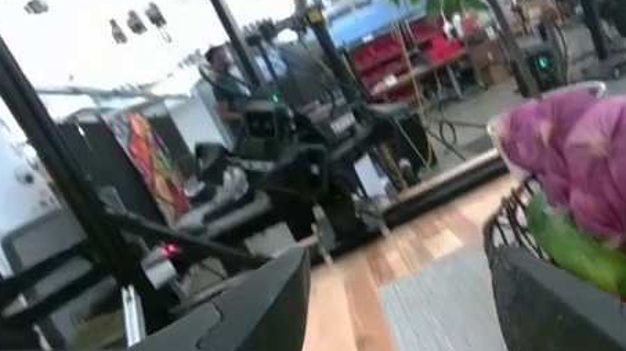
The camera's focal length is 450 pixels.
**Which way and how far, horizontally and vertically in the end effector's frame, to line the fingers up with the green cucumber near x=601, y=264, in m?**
Right 0.131 m, then down 0.075 m.

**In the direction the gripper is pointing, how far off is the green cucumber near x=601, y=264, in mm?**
129 mm.

